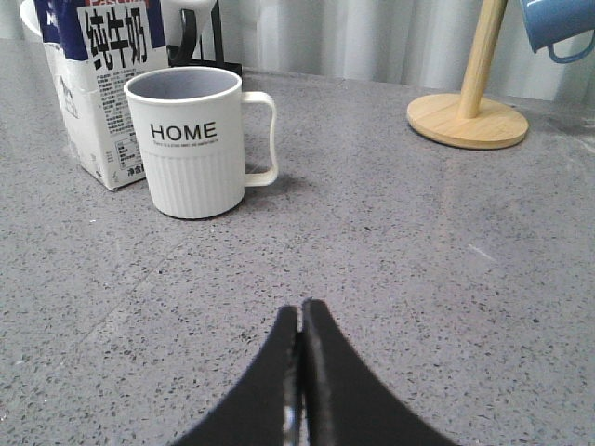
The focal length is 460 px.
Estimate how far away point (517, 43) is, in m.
0.62
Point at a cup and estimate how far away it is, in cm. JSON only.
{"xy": [184, 107], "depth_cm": 30.0}
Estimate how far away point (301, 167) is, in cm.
43.3
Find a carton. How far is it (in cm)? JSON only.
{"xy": [99, 42], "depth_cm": 32.9}
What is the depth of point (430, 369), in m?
0.24
